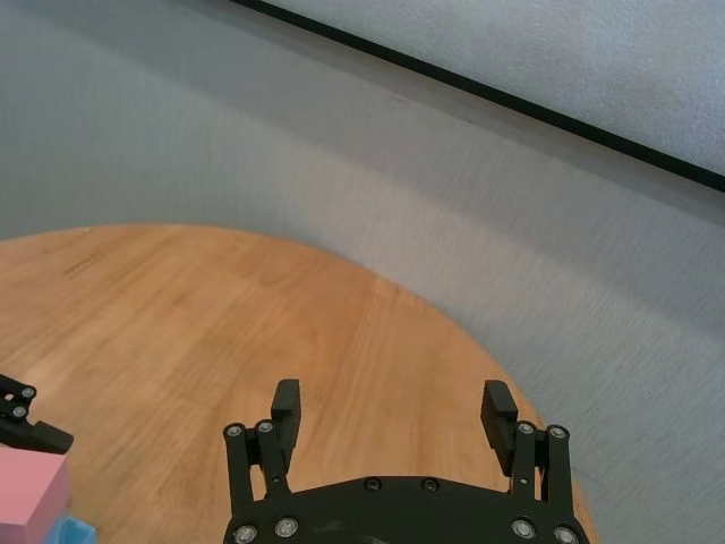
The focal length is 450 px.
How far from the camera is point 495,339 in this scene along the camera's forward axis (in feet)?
1.735

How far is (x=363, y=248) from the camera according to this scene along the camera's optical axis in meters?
0.567

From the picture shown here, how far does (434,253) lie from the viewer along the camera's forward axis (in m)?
0.525

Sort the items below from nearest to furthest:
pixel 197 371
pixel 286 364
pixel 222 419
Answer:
pixel 222 419 → pixel 197 371 → pixel 286 364

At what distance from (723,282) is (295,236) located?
47.1 cm

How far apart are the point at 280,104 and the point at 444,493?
1.708ft

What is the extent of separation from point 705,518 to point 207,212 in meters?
0.733

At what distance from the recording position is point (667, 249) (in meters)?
0.413

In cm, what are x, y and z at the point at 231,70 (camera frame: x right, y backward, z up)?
(-16.4, -55.6, 25.5)

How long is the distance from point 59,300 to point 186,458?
0.636ft

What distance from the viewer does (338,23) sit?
453 millimetres

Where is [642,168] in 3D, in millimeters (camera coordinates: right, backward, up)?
(253, -399, 96)

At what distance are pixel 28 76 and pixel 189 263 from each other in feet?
1.790

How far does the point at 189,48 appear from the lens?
1.874ft

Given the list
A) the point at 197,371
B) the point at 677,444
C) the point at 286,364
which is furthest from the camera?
the point at 677,444

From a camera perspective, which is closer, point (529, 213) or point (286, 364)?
point (286, 364)

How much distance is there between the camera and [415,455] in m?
0.355

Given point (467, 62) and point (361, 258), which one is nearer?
point (467, 62)

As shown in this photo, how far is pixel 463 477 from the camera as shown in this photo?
0.349 meters

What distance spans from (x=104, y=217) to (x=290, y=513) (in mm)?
826

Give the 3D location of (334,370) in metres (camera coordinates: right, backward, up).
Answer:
(-0.025, -0.410, -0.087)

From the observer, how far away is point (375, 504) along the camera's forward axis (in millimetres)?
105

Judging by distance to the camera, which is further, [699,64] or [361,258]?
[361,258]
